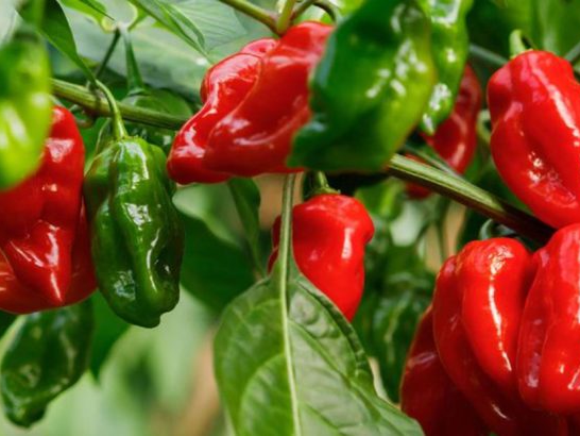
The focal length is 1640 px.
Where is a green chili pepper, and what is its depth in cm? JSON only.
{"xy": [133, 228], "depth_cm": 42.4}
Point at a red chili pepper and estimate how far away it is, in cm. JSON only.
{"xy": [43, 215], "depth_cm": 42.6}
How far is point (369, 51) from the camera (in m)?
0.36
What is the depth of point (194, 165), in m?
0.42
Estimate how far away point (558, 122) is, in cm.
44.9
